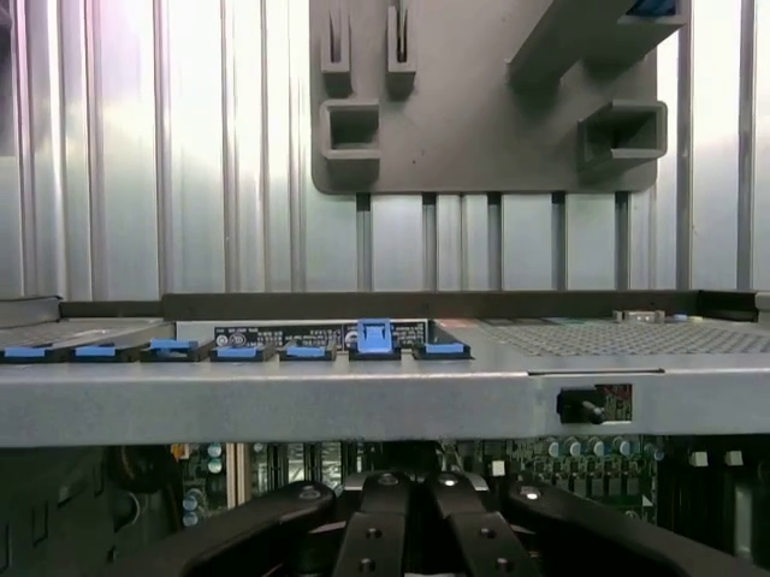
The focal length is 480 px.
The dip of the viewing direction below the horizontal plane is 87°.
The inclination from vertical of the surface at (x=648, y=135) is 10°.
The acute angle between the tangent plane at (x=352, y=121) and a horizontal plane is 76°.
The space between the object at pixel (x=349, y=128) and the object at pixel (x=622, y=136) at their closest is 11.7 centimeters.
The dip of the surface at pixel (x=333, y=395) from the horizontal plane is 2°.
